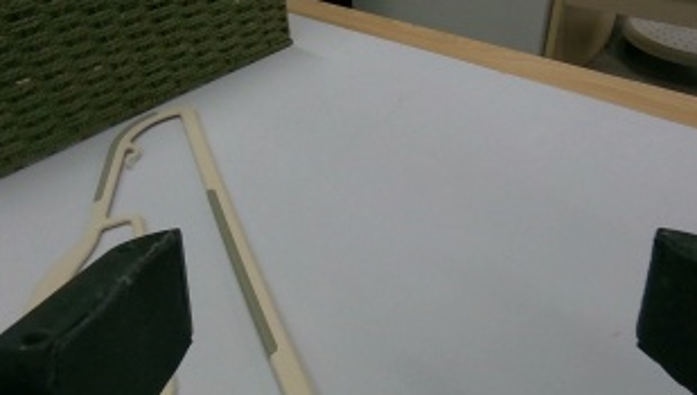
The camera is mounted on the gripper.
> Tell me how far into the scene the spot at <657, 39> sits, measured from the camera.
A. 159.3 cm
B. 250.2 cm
A. 159.3 cm
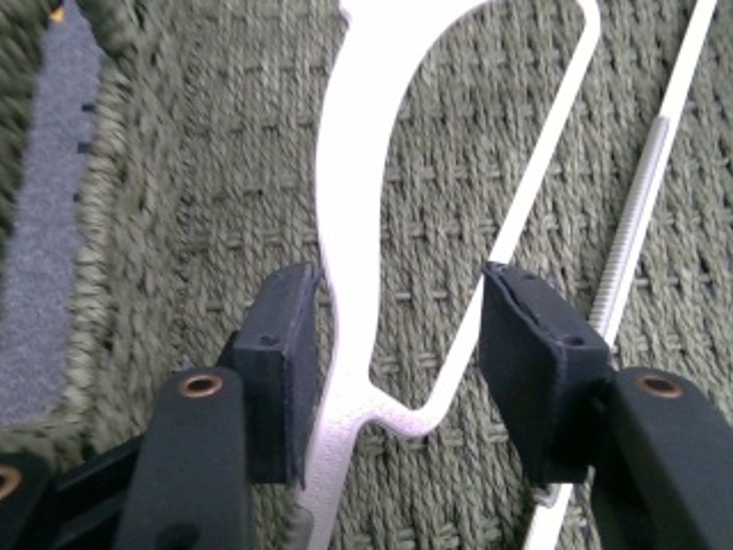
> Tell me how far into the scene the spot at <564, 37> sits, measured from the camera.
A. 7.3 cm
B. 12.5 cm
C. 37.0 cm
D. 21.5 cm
D. 21.5 cm
